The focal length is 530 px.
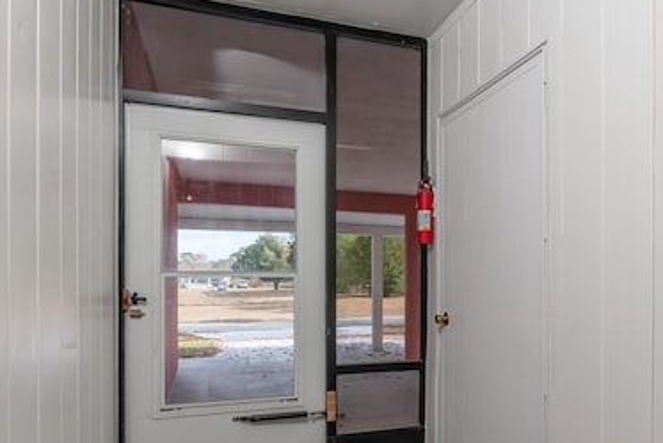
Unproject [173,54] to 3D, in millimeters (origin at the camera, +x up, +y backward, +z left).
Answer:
(850, -3008, 789)

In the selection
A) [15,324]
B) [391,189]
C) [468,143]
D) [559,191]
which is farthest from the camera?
[391,189]

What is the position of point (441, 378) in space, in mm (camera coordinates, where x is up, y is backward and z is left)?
(-841, -2721, -595)

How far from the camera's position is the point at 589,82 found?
170cm

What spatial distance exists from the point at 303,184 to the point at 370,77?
79cm

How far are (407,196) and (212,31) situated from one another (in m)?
1.38

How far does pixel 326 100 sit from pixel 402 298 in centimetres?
118

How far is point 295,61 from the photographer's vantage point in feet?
9.98

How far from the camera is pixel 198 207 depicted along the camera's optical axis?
111 inches

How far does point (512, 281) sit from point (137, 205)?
1.79 metres

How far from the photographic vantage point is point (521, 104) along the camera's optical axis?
211cm

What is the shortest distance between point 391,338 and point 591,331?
153 centimetres

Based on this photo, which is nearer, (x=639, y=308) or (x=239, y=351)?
(x=639, y=308)

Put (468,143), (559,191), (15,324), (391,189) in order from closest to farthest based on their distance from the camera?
(15,324) → (559,191) → (468,143) → (391,189)

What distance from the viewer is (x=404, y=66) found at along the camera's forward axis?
10.3 ft

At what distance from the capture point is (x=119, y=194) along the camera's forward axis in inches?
105

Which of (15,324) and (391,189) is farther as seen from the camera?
(391,189)

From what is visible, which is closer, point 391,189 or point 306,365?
point 306,365

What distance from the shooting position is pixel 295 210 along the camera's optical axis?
2.88 m

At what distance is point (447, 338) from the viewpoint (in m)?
2.68

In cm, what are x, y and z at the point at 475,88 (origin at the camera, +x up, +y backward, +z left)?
(62, -247, -68)

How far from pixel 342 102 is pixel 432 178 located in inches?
25.5

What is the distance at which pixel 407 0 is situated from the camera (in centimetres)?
270
